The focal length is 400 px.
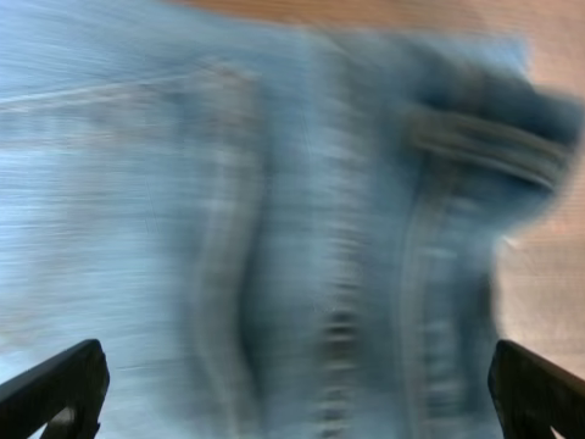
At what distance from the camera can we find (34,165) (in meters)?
0.158

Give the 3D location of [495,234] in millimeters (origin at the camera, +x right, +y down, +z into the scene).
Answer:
(114, 8, 218)

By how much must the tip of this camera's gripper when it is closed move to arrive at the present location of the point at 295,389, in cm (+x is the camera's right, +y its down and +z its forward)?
(0.0, 6.1, 12.5)

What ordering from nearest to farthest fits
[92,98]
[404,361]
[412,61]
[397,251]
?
[92,98], [412,61], [397,251], [404,361]

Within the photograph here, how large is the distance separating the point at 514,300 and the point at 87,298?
23.6 cm

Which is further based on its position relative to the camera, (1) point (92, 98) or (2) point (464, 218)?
(2) point (464, 218)

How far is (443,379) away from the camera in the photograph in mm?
242

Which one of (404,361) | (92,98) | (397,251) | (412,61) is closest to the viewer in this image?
(92,98)

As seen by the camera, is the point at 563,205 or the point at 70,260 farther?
the point at 563,205

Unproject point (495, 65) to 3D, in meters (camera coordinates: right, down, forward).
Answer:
(0.097, -0.074, 0.187)

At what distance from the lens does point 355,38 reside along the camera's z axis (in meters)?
0.169

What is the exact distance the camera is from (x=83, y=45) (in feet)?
0.488

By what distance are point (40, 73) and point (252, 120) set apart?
81mm

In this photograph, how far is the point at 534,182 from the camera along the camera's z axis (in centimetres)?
21.3

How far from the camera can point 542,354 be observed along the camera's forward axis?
25.8 cm

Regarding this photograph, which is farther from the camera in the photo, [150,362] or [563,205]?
[563,205]

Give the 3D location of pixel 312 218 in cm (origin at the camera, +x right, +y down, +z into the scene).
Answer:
(1.0, 0.0, 19.1)

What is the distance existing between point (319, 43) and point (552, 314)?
222 mm

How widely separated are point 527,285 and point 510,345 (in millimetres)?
175

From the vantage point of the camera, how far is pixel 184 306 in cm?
19.1

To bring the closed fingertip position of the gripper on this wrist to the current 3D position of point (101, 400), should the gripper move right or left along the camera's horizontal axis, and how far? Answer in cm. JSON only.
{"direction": "left", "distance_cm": 4.6}

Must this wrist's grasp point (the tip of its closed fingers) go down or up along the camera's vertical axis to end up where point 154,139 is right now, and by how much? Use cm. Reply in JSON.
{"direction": "up", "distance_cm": 6.7}

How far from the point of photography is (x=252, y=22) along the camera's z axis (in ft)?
0.521

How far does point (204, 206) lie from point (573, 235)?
21.5 cm

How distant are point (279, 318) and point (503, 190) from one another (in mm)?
138

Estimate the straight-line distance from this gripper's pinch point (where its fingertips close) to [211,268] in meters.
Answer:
0.102

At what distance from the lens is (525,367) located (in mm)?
80
